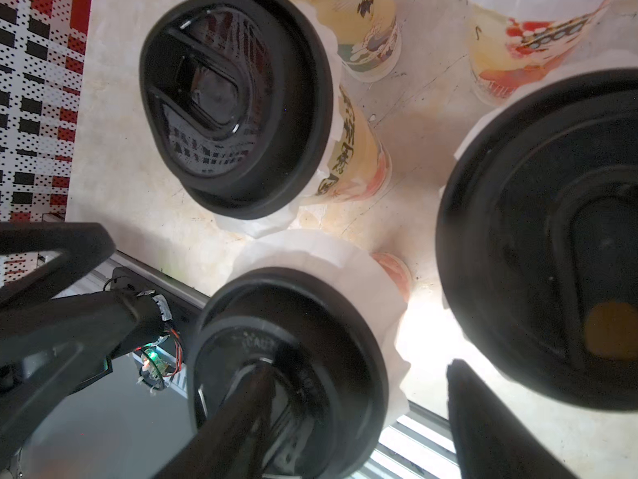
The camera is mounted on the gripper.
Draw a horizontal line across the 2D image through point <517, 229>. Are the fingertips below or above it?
below
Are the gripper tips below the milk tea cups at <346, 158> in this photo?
yes
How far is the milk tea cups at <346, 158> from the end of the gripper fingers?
10.4 centimetres
